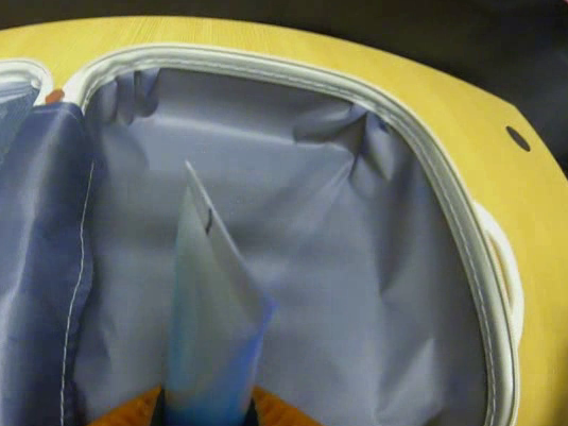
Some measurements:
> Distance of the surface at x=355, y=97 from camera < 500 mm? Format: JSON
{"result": true}
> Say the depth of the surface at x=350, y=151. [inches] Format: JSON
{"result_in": 9.8}
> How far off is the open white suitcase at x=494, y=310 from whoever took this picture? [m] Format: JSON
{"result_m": 0.139}
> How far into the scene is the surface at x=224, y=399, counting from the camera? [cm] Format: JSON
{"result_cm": 10.1}
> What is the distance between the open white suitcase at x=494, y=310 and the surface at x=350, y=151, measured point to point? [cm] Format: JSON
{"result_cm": 15.8}
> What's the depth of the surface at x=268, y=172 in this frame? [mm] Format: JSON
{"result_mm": 222}
